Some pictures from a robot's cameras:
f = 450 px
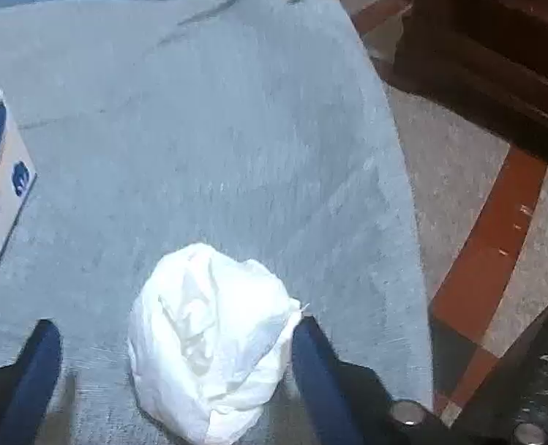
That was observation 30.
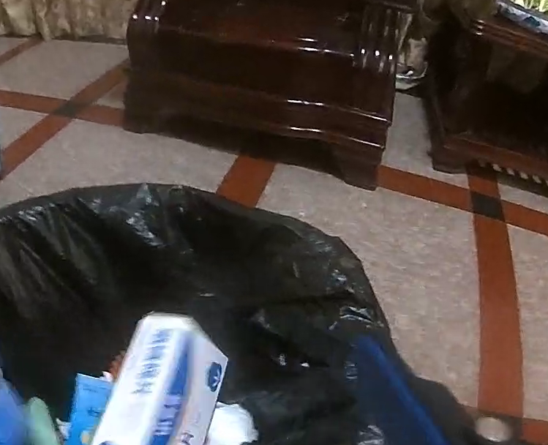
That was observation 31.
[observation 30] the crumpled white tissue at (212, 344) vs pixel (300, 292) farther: pixel (300, 292)
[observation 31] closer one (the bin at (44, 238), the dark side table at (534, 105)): the bin
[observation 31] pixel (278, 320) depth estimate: 26 cm
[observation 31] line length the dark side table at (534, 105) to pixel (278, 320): 182 cm
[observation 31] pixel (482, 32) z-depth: 110 cm
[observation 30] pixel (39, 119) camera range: 25 cm
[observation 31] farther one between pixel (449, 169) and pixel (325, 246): pixel (449, 169)
